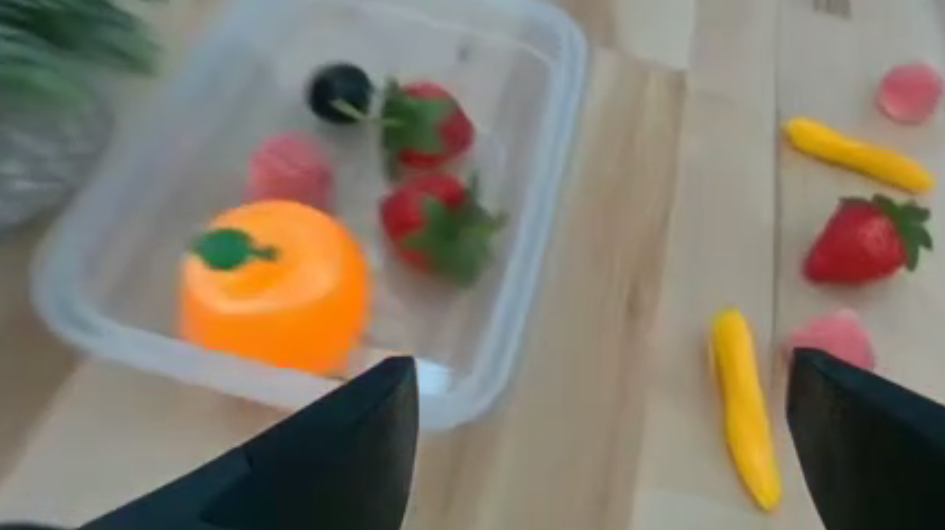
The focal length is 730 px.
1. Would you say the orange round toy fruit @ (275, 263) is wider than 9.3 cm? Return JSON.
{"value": false}
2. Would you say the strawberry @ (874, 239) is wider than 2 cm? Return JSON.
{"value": true}
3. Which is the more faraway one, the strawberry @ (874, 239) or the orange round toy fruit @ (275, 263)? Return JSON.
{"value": "strawberry"}
